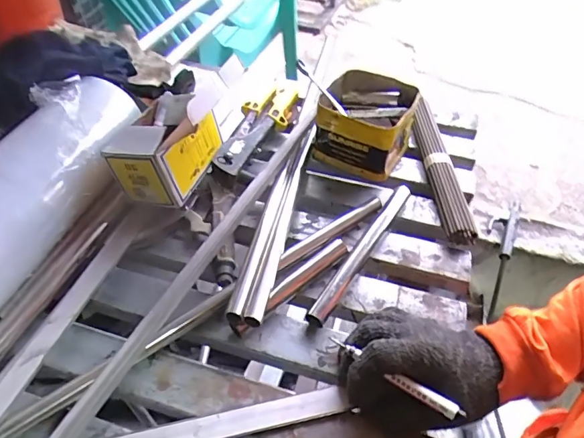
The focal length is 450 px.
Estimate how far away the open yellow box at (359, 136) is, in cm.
64.1
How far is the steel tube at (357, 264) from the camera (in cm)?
53.0
